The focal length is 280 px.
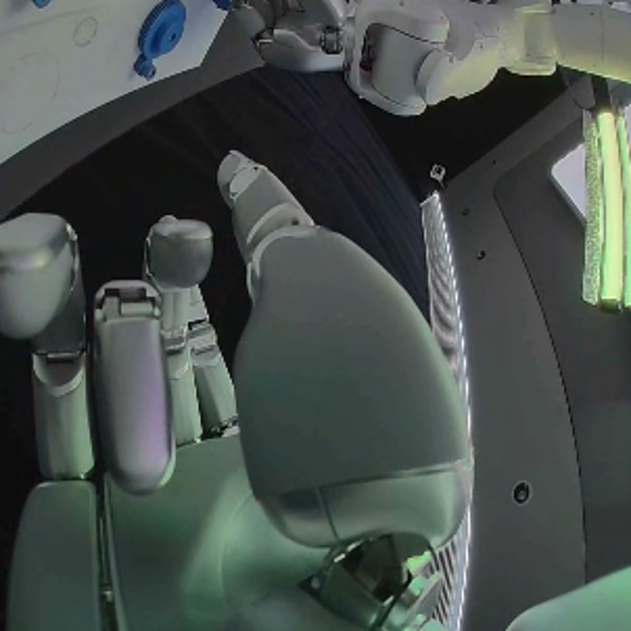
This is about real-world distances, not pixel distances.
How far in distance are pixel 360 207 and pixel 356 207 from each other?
55mm

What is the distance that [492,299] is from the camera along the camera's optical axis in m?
1.684

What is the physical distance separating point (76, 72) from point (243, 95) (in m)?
1.268

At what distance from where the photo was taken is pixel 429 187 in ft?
9.083

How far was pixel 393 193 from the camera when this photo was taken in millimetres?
2280

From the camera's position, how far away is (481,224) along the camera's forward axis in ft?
6.778

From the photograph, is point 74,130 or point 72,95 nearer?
point 72,95

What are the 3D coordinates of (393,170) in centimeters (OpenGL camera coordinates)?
(77.7, 106.3, -250.6)

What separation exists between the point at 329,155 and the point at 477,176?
1.694 meters

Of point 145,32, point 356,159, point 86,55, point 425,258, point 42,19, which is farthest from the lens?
point 425,258

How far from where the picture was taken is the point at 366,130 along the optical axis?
2.304 m

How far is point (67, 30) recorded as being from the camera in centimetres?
10.3

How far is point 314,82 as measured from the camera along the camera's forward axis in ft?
6.032

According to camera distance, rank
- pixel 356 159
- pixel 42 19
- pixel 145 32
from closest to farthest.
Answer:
pixel 42 19, pixel 145 32, pixel 356 159

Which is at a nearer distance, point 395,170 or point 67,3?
point 67,3

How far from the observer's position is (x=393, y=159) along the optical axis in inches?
103.34

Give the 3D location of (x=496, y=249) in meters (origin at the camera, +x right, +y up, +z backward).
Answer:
(1.327, 0.333, -1.851)

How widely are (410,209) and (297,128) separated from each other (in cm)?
143.4

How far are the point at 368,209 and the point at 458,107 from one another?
152.7 centimetres

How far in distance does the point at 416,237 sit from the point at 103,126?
247.1 cm

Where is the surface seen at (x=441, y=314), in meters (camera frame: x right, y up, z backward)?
(0.877, -0.010, -1.895)

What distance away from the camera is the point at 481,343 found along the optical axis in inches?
62.61

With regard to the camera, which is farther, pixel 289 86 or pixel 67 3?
pixel 289 86
